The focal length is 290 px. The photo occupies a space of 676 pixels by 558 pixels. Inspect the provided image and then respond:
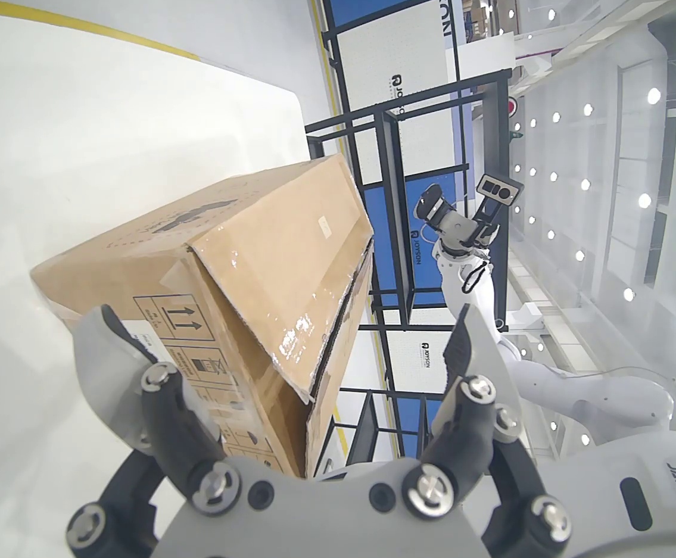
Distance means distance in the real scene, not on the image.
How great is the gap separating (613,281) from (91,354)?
577.5 cm

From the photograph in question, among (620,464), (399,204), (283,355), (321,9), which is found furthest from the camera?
(321,9)

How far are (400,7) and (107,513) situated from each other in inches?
133.87

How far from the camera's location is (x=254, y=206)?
0.166 metres

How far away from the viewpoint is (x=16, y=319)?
176 mm

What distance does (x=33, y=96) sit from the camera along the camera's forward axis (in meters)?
0.192

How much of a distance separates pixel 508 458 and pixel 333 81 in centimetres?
338.6

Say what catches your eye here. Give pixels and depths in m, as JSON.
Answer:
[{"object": "box", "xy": [243, 273], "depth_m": 0.144}]

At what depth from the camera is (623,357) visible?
12.876 ft

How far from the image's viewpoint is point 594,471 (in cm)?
36.9

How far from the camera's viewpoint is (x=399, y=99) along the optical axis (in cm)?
83.7

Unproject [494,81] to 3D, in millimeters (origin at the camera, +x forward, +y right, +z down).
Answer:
(755, 407, -512)

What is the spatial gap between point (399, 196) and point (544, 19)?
192.91 inches

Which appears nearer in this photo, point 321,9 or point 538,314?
point 321,9

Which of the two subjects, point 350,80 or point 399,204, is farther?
point 350,80

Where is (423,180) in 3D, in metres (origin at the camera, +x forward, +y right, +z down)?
(2.837, 0.828, -0.949)

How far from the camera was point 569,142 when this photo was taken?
458.8cm

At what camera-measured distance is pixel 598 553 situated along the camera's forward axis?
0.943 ft
